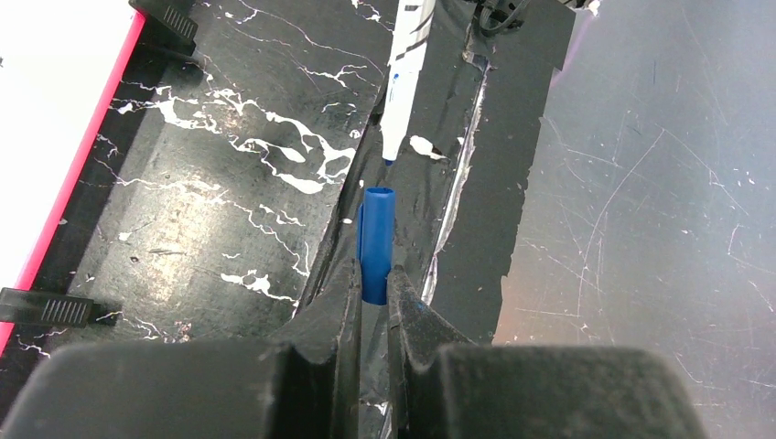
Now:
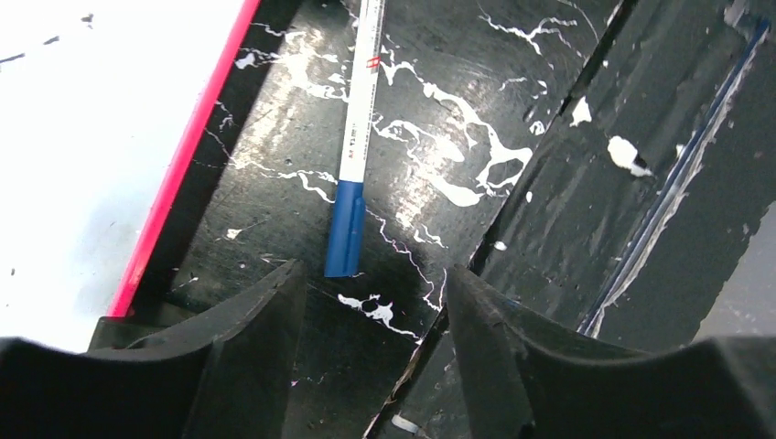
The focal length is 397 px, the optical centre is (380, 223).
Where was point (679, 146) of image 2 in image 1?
[459, 137]
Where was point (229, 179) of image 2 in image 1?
[118, 194]
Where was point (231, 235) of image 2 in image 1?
[122, 238]
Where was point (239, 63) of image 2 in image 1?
[120, 110]
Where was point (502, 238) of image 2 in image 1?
[348, 215]
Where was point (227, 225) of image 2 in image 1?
[118, 230]
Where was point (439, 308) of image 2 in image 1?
[307, 274]
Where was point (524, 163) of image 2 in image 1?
[351, 158]
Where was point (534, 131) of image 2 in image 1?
[353, 136]
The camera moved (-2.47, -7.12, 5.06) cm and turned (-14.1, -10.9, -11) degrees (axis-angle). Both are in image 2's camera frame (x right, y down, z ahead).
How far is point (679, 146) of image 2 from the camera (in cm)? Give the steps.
Match in image 1: (459, 137)
Lens distortion: small
Corrected for the turn = (459, 137) rotated by (14.1, 10.9, 11) degrees = (581, 45)
Shift in y = 45 - 146 = -101 px
Pixels from centre = 45 - 223 = -178 px
Depth = (focal length * move down - pixels from centre * move ahead) / shift = (397 * (-7.12) - (-178) * 5.06) / (-101) = (-2826.64 - (-900.68)) / (-101) = -1925.96 / (-101) = 19.1 cm
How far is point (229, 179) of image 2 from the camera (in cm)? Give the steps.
Match in image 1: (118, 194)
Lens distortion: small
Corrected for the turn = (118, 194) rotated by (14.1, 10.9, 11) degrees = (222, 58)
Shift in y = 58 - 179 = -121 px
Pixels from centre = 58 - 223 = -165 px
Depth = (focal length * move down - pixels from centre * move ahead) / shift = (397 * (-7.12) - (-165) * 5.06) / (-121) = (-2826.64 - (-834.9)) / (-121) = -1991.74 / (-121) = 16.5 cm
